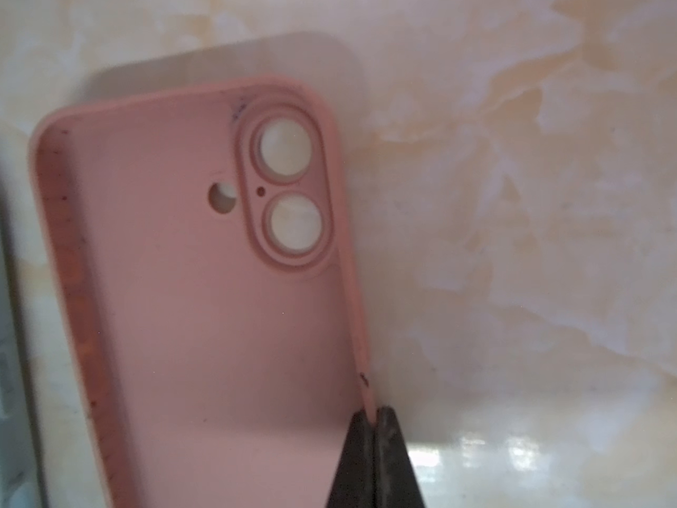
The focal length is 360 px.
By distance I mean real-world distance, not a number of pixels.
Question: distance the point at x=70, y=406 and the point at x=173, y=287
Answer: It's about 1.9 inches.

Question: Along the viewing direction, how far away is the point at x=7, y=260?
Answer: About 4.3 inches.

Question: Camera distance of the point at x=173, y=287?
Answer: The point at x=173, y=287 sits about 4.0 inches away.

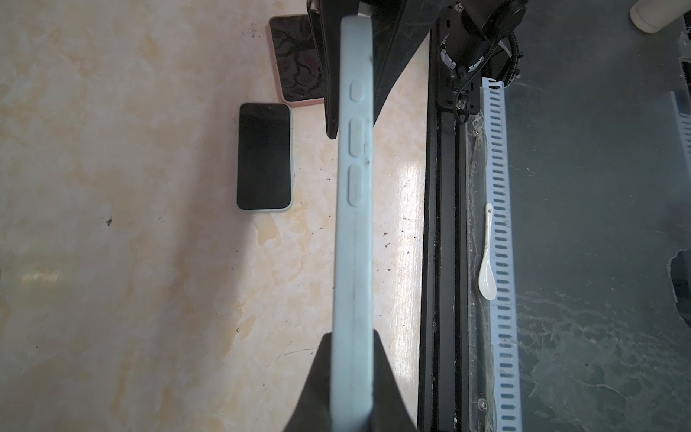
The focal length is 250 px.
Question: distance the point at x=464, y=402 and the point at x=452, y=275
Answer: It's about 5.7 inches.

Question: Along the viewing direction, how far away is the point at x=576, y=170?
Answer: About 15.4 inches.

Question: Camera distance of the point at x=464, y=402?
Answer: The point at x=464, y=402 sits about 12.6 inches away.

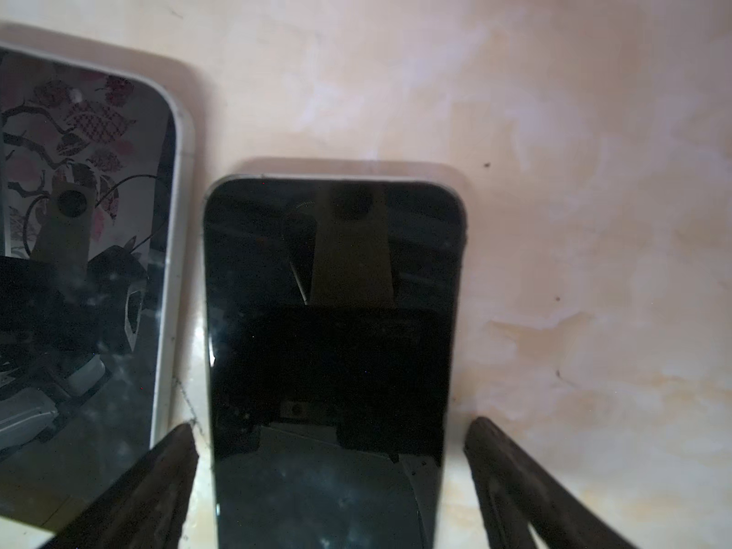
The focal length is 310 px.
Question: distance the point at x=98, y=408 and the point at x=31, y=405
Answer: It's about 0.9 inches.

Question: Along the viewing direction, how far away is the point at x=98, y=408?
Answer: About 3.5 inches.

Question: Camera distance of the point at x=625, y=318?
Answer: The point at x=625, y=318 sits about 3.8 inches away.

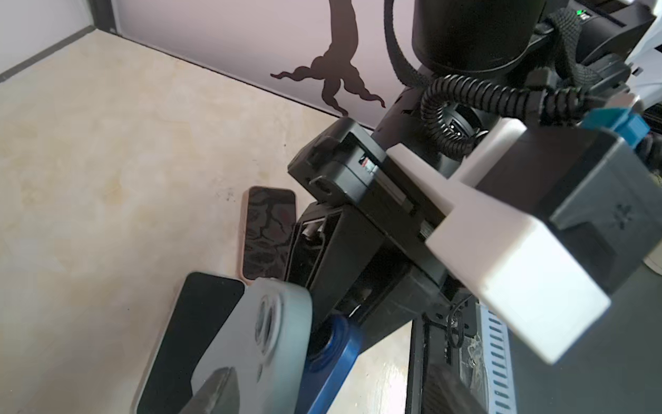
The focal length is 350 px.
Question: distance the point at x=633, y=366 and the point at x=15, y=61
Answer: It's about 41.8 inches.

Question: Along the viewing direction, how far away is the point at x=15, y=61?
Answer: About 23.7 inches.

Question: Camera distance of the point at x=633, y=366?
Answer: The point at x=633, y=366 sits about 19.4 inches away.

